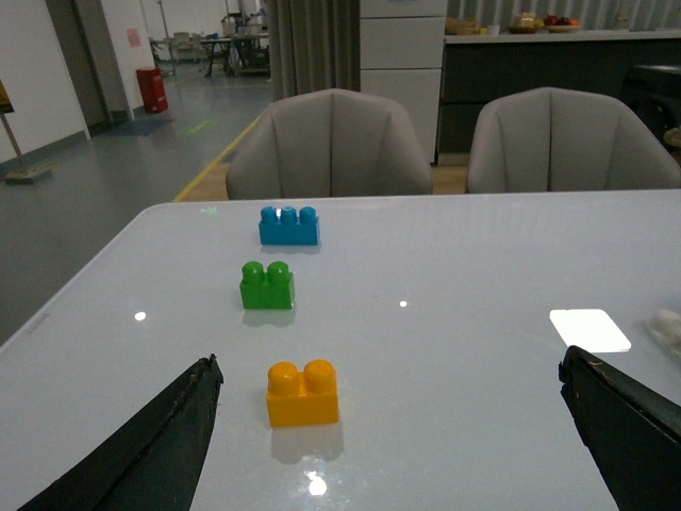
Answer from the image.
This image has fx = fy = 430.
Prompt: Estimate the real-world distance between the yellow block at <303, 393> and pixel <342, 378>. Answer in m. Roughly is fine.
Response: About 0.08 m.

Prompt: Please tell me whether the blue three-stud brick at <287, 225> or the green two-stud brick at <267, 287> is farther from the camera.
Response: The blue three-stud brick.

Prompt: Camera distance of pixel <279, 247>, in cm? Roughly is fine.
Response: About 71 cm.

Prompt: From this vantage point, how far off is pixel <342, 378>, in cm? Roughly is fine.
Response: About 44 cm.

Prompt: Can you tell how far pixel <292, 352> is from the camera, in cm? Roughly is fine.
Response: About 48 cm.

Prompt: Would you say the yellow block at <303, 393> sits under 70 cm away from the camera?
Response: Yes.

